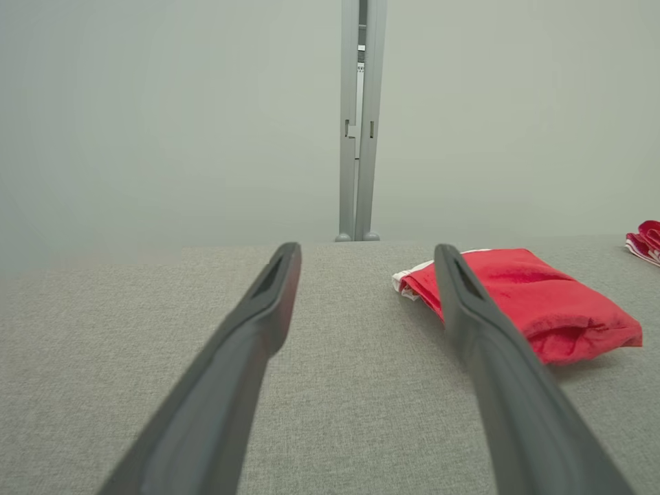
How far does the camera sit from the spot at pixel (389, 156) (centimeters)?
73.6 centimeters.
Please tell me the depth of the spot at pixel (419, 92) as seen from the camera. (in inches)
26.6 inches.
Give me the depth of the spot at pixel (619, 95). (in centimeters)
70.0 centimeters.
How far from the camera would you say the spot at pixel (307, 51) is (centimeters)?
63.1 centimeters.
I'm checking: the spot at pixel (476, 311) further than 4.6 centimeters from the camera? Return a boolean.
True
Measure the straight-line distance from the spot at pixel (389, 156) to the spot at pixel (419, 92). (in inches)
5.7 inches.
